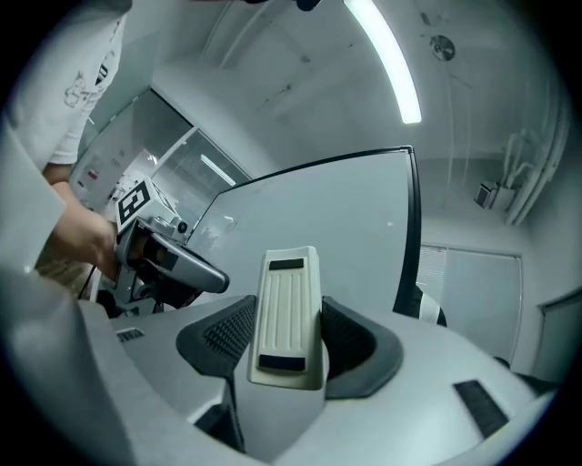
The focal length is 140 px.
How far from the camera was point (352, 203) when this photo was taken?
259mm

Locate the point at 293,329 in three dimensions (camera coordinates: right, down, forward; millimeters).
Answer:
(1, 68, 84)

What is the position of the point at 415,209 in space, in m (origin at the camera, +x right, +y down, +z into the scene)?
(0.198, -0.037, 0.175)

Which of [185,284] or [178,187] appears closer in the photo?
[185,284]

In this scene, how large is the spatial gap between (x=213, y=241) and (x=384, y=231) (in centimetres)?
63.5

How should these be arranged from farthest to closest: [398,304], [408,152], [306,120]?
[306,120], [408,152], [398,304]

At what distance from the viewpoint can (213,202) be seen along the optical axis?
101.8 centimetres

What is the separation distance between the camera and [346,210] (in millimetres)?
260

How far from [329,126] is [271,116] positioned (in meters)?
1.010

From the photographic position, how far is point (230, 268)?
38.4cm

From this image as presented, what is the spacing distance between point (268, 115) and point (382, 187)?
8.548 ft

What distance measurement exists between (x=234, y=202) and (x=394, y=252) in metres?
0.700

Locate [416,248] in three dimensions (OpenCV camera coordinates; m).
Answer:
(0.173, 0.023, 0.151)

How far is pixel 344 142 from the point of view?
206.1 centimetres

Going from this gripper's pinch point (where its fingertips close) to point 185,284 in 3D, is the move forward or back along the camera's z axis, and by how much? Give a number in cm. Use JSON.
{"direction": "forward", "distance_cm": 3.0}

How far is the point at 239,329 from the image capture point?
0.072 meters

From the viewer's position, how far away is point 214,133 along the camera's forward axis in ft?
4.742

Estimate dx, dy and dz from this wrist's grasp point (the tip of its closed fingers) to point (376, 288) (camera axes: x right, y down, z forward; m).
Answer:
(0.123, 0.024, 0.055)

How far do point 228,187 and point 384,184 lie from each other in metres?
1.894

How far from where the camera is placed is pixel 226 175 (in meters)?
1.685

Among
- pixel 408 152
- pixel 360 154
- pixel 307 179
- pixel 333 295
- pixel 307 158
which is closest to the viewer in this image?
pixel 333 295

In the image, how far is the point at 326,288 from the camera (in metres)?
0.205

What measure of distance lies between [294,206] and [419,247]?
0.288 meters

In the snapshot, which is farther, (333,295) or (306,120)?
(306,120)

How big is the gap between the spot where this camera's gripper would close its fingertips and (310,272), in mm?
30

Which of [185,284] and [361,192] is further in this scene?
[361,192]

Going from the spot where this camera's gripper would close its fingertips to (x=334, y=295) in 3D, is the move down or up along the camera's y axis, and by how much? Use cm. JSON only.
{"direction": "down", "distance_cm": 4.2}
